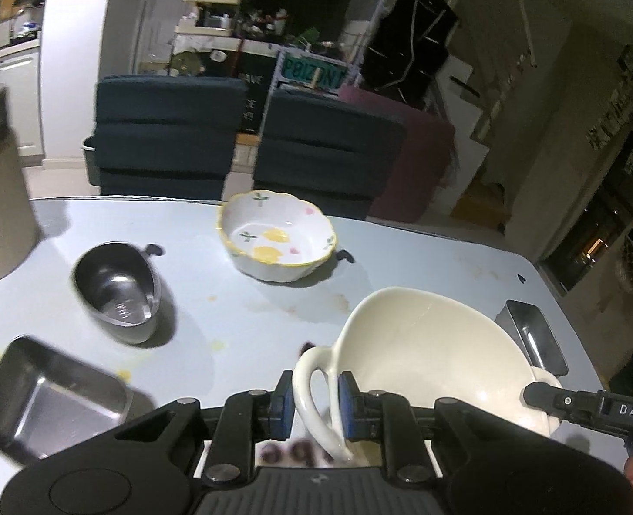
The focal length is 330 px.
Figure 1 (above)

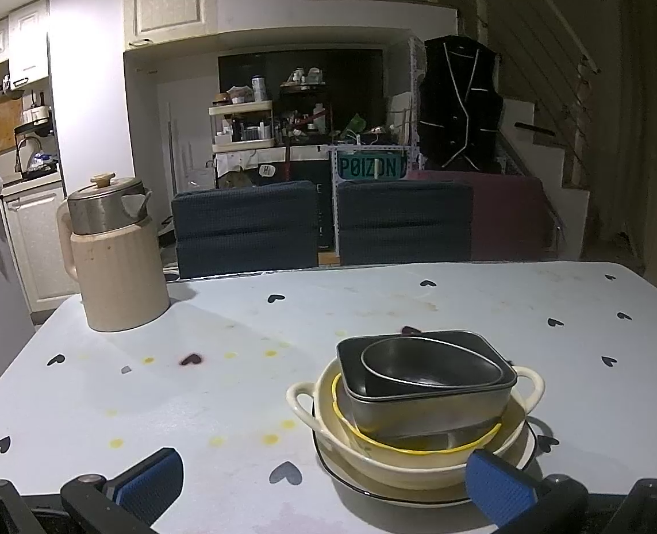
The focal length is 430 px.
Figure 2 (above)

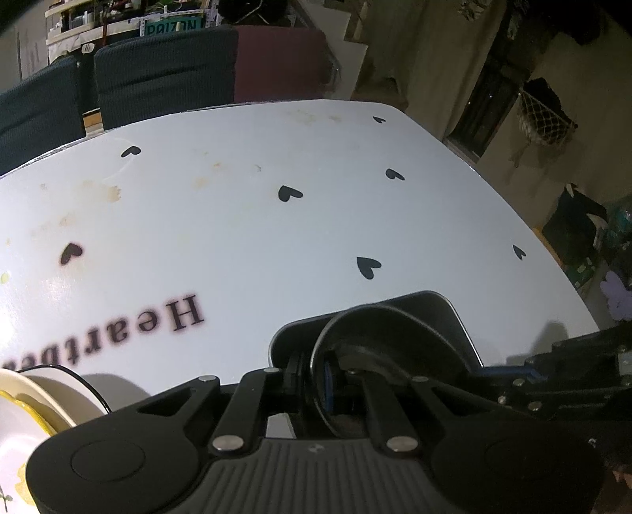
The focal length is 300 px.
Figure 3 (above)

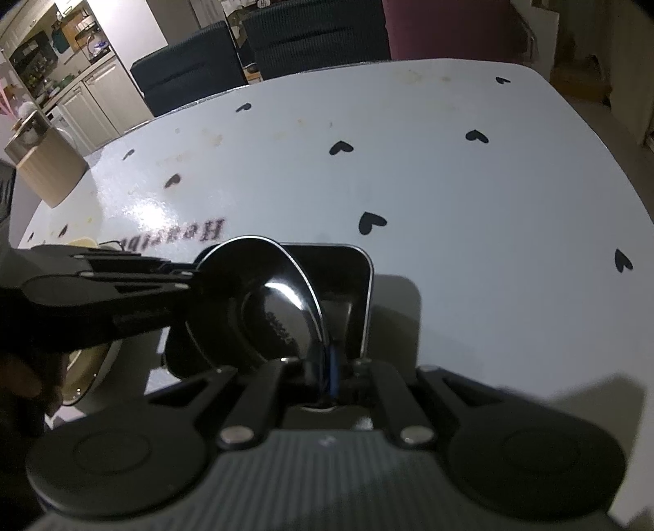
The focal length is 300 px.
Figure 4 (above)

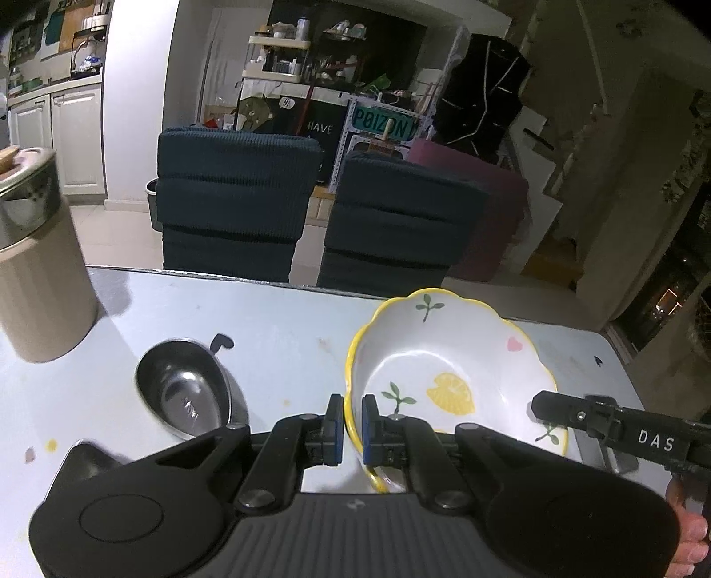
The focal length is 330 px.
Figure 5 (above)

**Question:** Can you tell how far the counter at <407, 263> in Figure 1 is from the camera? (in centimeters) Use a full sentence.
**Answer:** Along the camera's viewing axis, the counter at <407, 263> in Figure 1 is 48 cm out.

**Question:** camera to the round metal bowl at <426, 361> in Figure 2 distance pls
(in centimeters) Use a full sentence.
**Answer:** From where the picture was taken, the round metal bowl at <426, 361> in Figure 2 is about 36 cm away.

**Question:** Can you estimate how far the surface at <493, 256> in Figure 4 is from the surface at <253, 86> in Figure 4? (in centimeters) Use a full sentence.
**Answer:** The real-world distance between the surface at <253, 86> in Figure 4 and the surface at <493, 256> in Figure 4 is approximately 48 cm.

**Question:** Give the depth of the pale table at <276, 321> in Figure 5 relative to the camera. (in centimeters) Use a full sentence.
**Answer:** From the lens, the pale table at <276, 321> in Figure 5 is about 40 cm away.

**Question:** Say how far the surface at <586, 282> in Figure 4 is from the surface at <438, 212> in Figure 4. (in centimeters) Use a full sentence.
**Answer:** Going straight from the surface at <586, 282> in Figure 4 to the surface at <438, 212> in Figure 4 covers 15 cm.

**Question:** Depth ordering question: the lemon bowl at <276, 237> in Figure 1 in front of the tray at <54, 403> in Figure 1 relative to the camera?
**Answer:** No

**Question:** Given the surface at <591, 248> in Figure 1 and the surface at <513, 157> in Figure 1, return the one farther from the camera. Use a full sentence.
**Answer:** Given the surface at <591, 248> in Figure 1 and the surface at <513, 157> in Figure 1, the farther one from the lens is the surface at <513, 157> in Figure 1.

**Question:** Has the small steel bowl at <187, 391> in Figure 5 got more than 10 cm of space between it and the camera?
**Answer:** Yes

